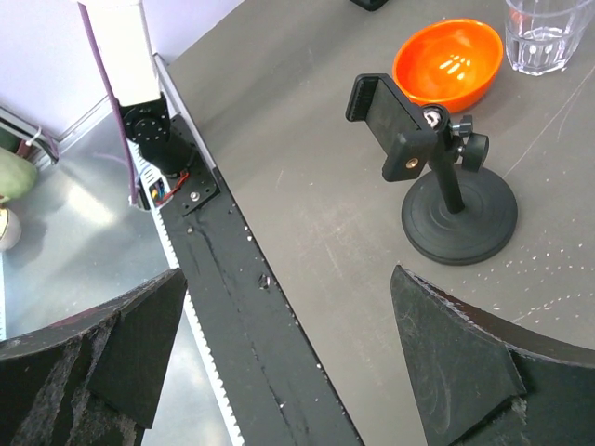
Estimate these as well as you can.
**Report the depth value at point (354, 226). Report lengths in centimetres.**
Approximately 43 cm.

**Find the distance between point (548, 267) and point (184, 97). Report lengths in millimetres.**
Around 608 mm, point to point.

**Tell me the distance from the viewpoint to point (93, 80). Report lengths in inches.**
Maybe 29 in.

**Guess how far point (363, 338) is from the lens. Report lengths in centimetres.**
Close to 38 cm.

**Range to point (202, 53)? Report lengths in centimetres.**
Estimated at 68 cm.

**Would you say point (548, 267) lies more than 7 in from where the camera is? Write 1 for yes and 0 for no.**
1

